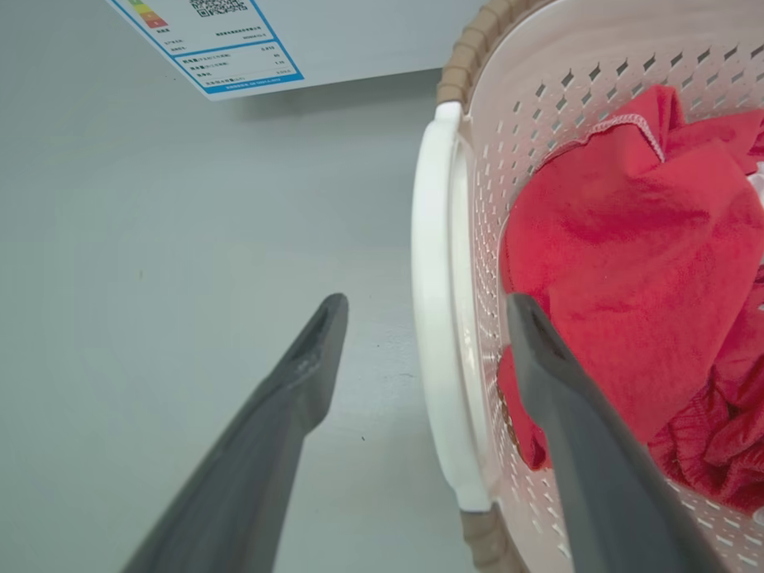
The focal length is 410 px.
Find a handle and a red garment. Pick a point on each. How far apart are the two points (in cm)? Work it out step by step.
Handle: pixel (257, 466), depth ≈ 6.7 cm
Red garment: pixel (636, 239), depth ≈ 18.1 cm
Gap in the image plane ≈ 13.4 cm
Depth gap = 18.1 − 6.7 = 11.4 cm
Distance = √(gap in the image plane² + depth gap²) = √(13.4² + 11.4²) = 17.6 cm
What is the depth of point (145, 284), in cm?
31.3
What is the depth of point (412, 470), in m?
0.27
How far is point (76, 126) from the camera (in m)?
0.34
